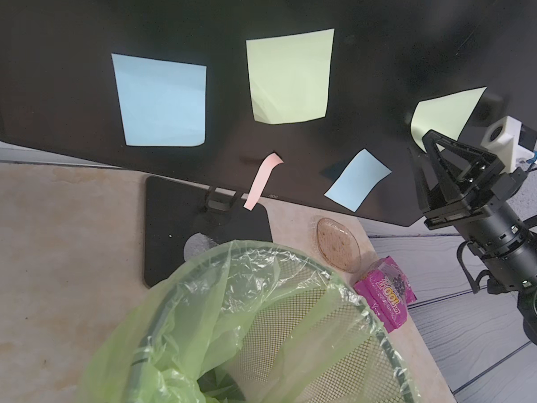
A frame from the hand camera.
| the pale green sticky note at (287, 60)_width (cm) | 7.3 |
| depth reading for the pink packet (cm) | 68.9 |
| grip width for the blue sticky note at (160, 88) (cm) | 7.7 |
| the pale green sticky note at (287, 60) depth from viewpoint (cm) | 26.0 |
